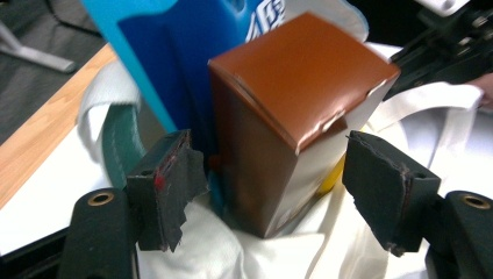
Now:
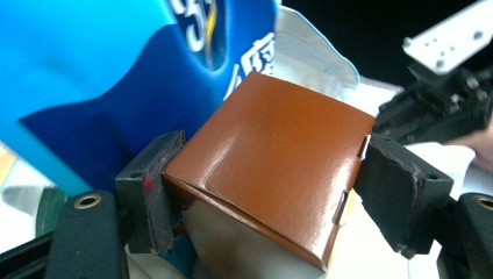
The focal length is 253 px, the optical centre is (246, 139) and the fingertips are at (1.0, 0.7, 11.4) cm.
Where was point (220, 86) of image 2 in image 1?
[242, 27]
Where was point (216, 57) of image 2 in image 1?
[238, 0]
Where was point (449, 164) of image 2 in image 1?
[455, 103]
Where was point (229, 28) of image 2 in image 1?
out of view
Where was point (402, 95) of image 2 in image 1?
[413, 44]
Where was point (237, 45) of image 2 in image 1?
out of view
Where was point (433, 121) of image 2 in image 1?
[441, 65]
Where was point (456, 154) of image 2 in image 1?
[463, 94]
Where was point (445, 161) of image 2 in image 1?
[452, 100]
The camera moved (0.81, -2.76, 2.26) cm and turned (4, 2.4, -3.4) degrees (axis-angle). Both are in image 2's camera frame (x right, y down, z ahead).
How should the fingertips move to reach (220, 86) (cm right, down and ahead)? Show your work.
Match in image 1: (242, 27)
Lens distortion: small
Corrected for the turn = (242, 27) rotated by (-4, -2.4, 3.4) degrees = (238, 47)
Parallax in y = 47 - 86 = -39 px
Pixels from centre = 47 - 139 = -92 px
Depth = (focal length * move down - pixels from centre * move ahead) / parallax = (253 * (-2.76) - (-92) * 2.26) / (-39) = (-698.28 - (-207.92)) / (-39) = -490.36 / (-39) = 12.6 cm
Right of the camera = (x - centre x) * depth / focal length = (220 - 246) * 12.6 / 253 = -1.3 cm
Down from the camera = (y - centre y) * depth / focal length = (86 - 139) * 12.6 / 253 = -2.6 cm
Offset = (right, down, depth) - fingertips = (-1.3, -2.6, 12.6) - (1.0, 0.7, 11.4) = (-2.3, -3.3, 1.2) cm
Between the fingers? no
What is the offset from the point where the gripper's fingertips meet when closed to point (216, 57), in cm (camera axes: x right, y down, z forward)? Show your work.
Match in image 1: (238, 0)
Lens distortion: small
Corrected for the turn = (238, 0) rotated by (-4, -2.4, 3.4) degrees = (235, 21)
Parallax in y = 21 - 57 = -36 px
Pixels from centre = 21 - 139 = -118 px
Depth = (focal length * move down - pixels from centre * move ahead) / parallax = (253 * (-2.76) - (-118) * 2.26) / (-36) = (-698.28 - (-266.68)) / (-36) = -431.6 / (-36) = 12.0 cm
Right of the camera = (x - centre x) * depth / focal length = (216 - 246) * 12.0 / 253 = -1.4 cm
Down from the camera = (y - centre y) * depth / focal length = (57 - 139) * 12.0 / 253 = -3.9 cm
Offset = (right, down, depth) - fingertips = (-1.4, -3.9, 12.0) - (1.0, 0.7, 11.4) = (-2.4, -4.6, 0.6) cm
Between the fingers? no
